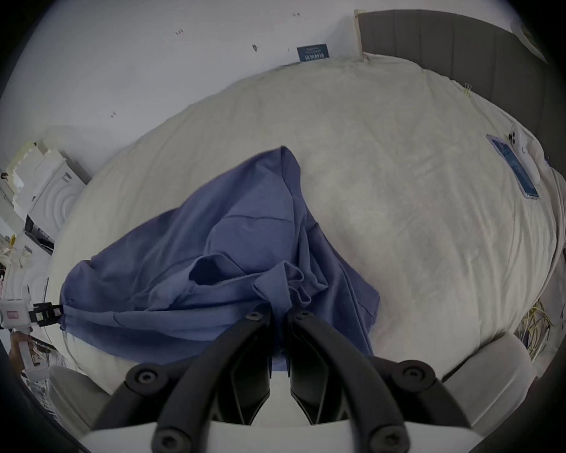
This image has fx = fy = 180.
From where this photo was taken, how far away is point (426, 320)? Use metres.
0.102
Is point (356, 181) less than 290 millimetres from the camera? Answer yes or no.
Yes
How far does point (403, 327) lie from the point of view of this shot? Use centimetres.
10.6
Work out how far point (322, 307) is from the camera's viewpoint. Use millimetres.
118
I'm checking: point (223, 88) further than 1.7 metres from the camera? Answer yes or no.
No
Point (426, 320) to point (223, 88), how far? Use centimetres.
119.2
